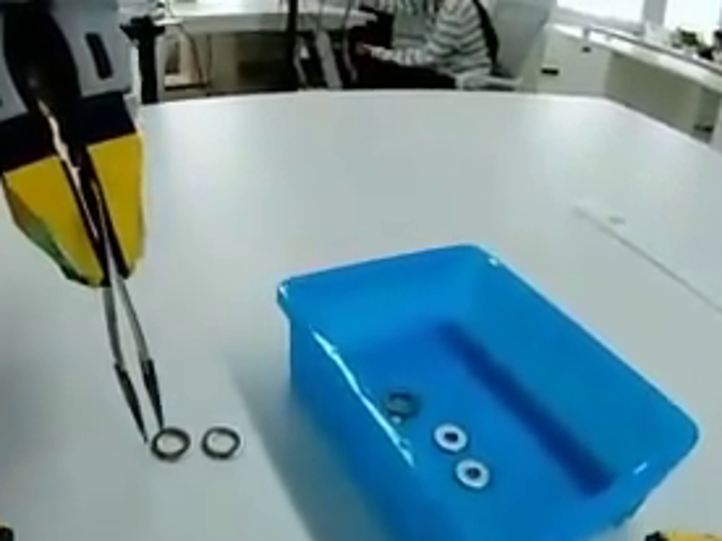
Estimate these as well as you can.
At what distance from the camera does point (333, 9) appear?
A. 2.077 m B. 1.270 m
A
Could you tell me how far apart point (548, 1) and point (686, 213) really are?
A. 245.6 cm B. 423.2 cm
B
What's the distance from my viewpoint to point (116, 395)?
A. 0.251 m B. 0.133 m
A
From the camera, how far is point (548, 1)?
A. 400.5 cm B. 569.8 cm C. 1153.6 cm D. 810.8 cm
A
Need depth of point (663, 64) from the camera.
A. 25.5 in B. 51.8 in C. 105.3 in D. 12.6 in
C
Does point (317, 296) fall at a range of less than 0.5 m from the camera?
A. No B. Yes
B
